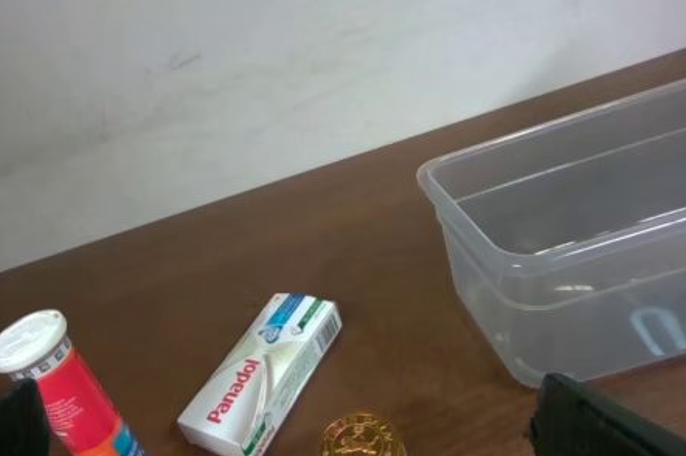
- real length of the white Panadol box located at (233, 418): 11.7 centimetres
